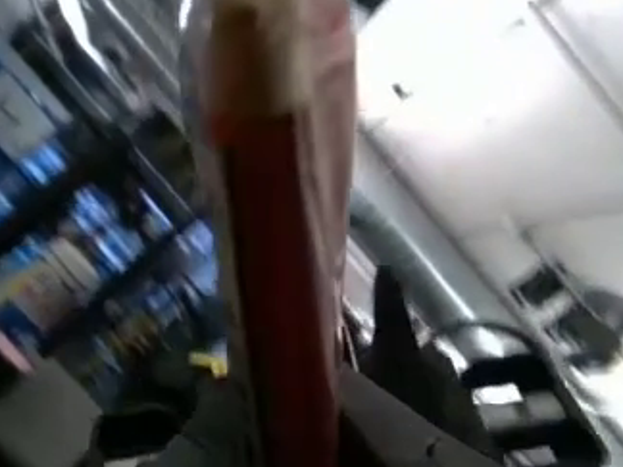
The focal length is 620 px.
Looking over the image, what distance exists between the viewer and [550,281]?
3479 mm

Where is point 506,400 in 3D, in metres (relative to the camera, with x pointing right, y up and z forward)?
(0.075, -0.066, 0.250)

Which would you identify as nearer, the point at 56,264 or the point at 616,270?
the point at 56,264

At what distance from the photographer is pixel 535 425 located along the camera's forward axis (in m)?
0.233

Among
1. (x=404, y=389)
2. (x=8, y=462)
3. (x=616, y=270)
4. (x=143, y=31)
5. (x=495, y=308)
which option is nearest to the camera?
(x=404, y=389)

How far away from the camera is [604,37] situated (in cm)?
234.7

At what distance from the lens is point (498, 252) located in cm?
389.9

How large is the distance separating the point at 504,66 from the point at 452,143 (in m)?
0.718

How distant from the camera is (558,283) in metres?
3.457

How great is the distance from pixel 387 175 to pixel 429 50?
1.034 meters

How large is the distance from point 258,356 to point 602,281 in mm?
3628

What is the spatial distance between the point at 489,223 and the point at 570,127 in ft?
3.589

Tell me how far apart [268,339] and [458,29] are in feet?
9.634

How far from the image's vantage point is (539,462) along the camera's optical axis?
0.228 meters

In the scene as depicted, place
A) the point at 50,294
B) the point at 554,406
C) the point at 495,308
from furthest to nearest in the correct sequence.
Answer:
the point at 495,308, the point at 50,294, the point at 554,406

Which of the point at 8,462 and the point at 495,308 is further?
the point at 495,308

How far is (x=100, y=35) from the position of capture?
4.362 metres

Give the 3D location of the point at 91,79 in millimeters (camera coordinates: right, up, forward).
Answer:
(-1581, 1102, 4375)

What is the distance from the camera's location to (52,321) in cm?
105.3

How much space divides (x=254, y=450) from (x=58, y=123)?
4677 millimetres

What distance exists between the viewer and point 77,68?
435.5cm

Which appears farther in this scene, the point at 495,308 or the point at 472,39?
the point at 495,308

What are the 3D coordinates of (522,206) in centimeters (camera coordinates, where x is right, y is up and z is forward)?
(108.7, 13.3, 344.6)
